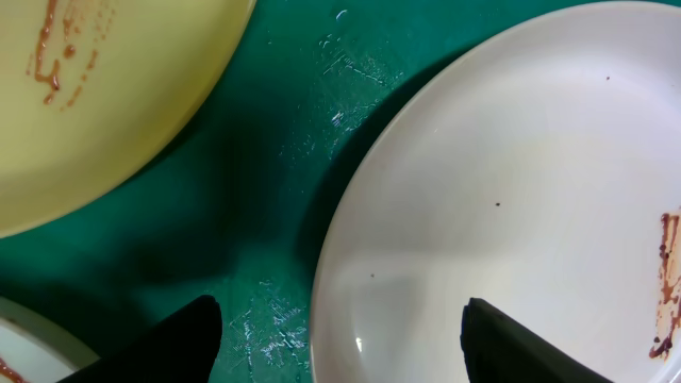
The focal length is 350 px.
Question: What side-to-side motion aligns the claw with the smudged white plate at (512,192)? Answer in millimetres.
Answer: Roughly 60 millimetres right.

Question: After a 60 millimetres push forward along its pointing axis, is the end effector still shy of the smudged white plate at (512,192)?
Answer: Nope.

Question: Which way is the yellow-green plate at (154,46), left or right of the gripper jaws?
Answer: Easy: left.

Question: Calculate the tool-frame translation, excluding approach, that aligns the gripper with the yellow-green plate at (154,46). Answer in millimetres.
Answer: Move 48 millimetres left and 67 millimetres up.

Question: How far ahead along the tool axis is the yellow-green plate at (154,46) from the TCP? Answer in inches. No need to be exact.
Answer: Approx. 1 inch.

